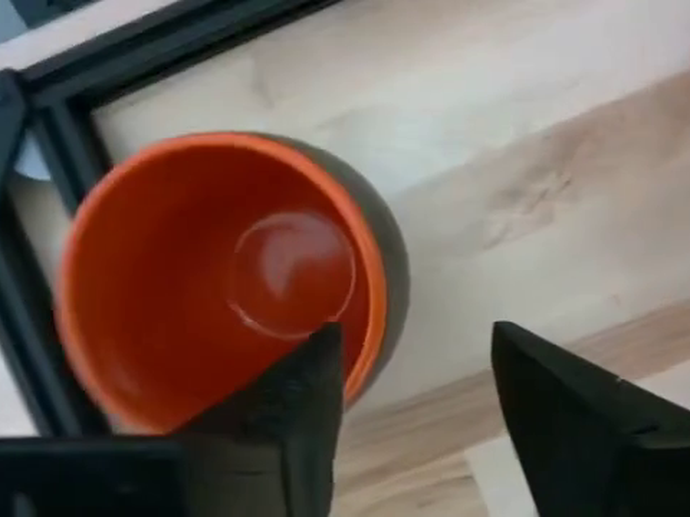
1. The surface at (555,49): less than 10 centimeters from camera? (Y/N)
N
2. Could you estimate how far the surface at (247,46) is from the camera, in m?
around 0.230 meters
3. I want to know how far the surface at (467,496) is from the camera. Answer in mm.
around 221 millimeters
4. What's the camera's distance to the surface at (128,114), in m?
around 0.234 meters
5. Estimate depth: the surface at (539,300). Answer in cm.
around 22.0 centimeters
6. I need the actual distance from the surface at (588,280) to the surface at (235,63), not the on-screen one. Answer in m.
around 0.202 meters
